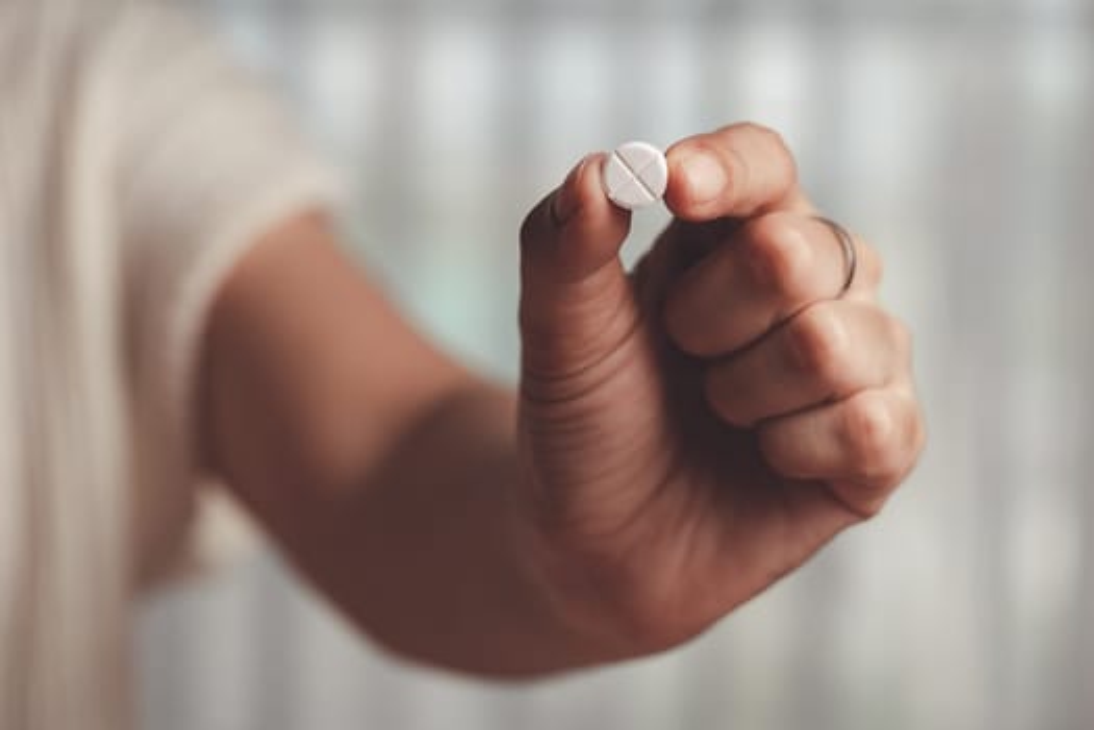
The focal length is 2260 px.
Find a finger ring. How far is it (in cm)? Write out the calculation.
Pixel: (847, 251)
Edges: (832, 220), (849, 288)
Size in the image = sqrt((849 - 832)^2 + (288 - 220)^2) = 70 px
True size ≈ 1.3 cm
Distance from the camera = focal length * true size / size in the image = 2260 * 1.3 / 70 = 42.0 cm
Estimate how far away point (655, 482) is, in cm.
44.5
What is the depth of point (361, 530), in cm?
59.0
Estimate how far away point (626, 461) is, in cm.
43.9
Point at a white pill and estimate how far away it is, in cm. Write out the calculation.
Pixel: (636, 176)
Edges: (617, 205), (653, 147)
Size in the image = sqrt((653 - 617)^2 + (205 - 147)^2) = 68 px
True size ≈ 1.2 cm
Distance from the camera = focal length * true size / size in the image = 2260 * 1.2 / 68 = 39.9 cm
